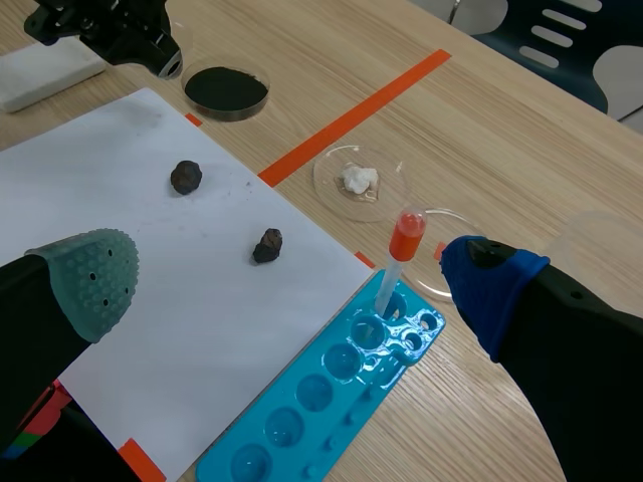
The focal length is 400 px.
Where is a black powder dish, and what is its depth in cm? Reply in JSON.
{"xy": [226, 90], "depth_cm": 40.7}
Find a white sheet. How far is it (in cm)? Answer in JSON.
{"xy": [215, 323], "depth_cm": 28.3}
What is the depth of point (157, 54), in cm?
29.1
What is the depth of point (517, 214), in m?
0.382
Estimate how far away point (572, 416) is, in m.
0.074
